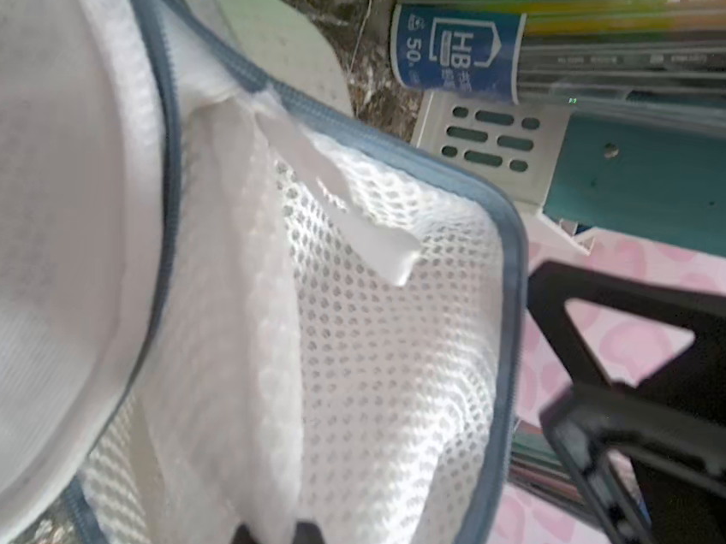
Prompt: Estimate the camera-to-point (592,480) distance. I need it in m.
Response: 0.194

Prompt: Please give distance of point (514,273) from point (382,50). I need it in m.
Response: 0.185

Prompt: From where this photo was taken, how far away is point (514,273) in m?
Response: 0.176

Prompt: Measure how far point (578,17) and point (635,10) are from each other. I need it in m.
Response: 0.023

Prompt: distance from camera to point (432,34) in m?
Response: 0.307

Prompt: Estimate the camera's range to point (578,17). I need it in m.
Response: 0.280

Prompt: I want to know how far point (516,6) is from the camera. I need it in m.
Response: 0.289

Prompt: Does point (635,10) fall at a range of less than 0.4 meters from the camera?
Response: Yes.

